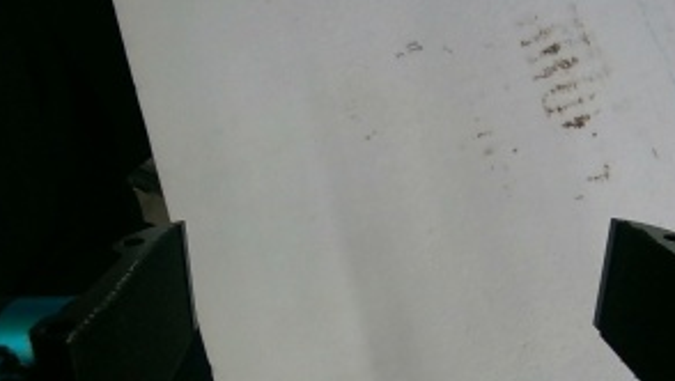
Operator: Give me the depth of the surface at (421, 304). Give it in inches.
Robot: 10.8in
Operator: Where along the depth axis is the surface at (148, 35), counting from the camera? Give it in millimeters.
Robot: 301mm
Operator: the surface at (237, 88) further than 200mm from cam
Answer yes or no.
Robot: yes
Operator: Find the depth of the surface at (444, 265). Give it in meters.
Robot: 0.276m
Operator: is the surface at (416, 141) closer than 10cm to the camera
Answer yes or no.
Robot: no
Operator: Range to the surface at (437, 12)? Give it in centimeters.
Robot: 29.9cm
